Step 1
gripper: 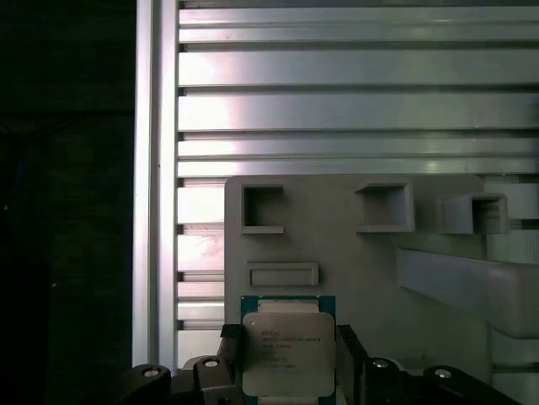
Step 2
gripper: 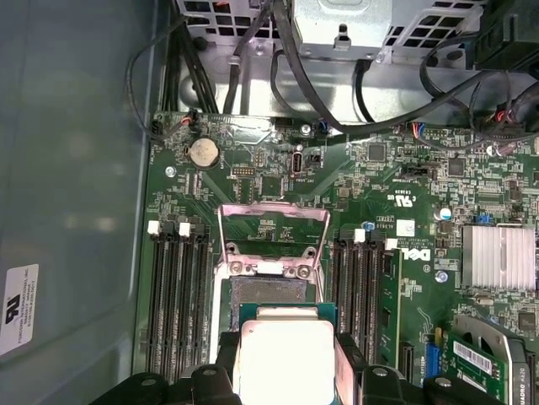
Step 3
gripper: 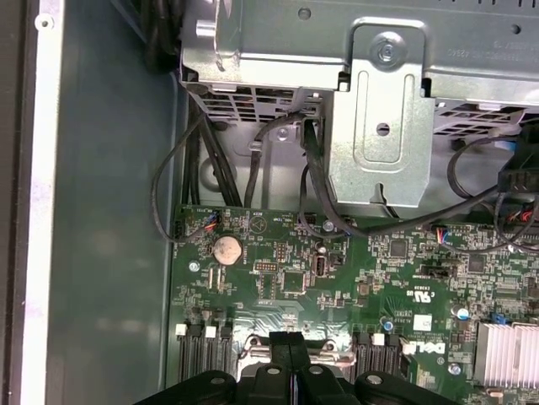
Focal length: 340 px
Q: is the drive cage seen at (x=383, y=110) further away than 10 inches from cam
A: no
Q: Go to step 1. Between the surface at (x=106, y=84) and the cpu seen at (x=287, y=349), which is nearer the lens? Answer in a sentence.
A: Between the cpu seen at (x=287, y=349) and the surface at (x=106, y=84), the one closer to the camera is the cpu seen at (x=287, y=349).
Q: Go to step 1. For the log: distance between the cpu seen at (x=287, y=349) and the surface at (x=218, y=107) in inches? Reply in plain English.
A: Straight-line distance, the cpu seen at (x=287, y=349) to the surface at (x=218, y=107): 8.3 inches.
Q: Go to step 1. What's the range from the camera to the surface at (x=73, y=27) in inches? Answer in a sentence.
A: The camera is separated from the surface at (x=73, y=27) by 45.9 inches.
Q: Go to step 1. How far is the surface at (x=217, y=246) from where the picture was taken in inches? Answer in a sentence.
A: The surface at (x=217, y=246) is at a depth of 11.1 inches.
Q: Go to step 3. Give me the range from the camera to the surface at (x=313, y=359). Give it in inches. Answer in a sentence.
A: The picture puts the surface at (x=313, y=359) at a depth of 9.3 inches.
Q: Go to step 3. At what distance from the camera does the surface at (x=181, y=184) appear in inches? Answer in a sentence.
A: The camera is separated from the surface at (x=181, y=184) by 9.8 inches.
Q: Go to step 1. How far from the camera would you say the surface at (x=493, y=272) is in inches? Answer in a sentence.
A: The depth of the surface at (x=493, y=272) is 5.9 inches.
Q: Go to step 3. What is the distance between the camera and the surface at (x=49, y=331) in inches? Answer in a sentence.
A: Looking through the camera, the surface at (x=49, y=331) is about 3.6 inches away.
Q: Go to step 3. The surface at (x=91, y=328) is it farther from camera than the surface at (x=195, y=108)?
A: no
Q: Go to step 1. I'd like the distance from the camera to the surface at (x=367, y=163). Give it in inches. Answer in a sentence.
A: Seen from the camera, the surface at (x=367, y=163) lies at a depth of 11.3 inches.
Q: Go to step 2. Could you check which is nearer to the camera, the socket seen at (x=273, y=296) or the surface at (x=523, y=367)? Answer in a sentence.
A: Between the socket seen at (x=273, y=296) and the surface at (x=523, y=367), the one that comes first in depth is the surface at (x=523, y=367).
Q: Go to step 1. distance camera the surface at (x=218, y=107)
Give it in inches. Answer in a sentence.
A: The surface at (x=218, y=107) lies at roughly 11.4 inches from the camera.
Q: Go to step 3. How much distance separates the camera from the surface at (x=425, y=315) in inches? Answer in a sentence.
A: The range from the camera to the surface at (x=425, y=315) is 9.5 inches.
